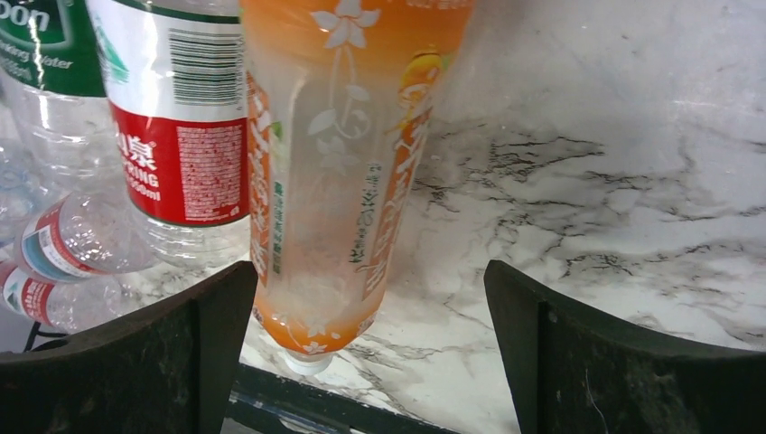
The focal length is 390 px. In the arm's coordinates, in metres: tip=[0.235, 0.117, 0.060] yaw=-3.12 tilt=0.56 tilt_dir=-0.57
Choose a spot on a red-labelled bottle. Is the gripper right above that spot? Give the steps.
Red-labelled bottle: at (172, 117)
Where the gripper would land: (369, 266)
Offset right in the picture ≈ -0.069 m
Offset up in the picture ≈ 0.051 m
Picture right, in the arm's axes = (cos(yaw), sin(yaw)) = (cos(-3.12), sin(-3.12)) = (-1.000, -0.022)
Picture up, in the arm's axes = (-sin(yaw), cos(yaw)) = (0.022, -1.000)
Move = offset right · picture right + offset up · picture up = -0.069 · (-1.000, -0.022) + 0.051 · (0.022, -1.000) = (0.070, -0.049) m
Goal = tip + move = (0.235, 0.117) + (0.070, -0.049) = (0.305, 0.068) m
Length of the move = √(0.070² + (-0.049)²) = 0.085 m
Lined up (within 0.02 m)? 0.085 ≥ 0.02, so no
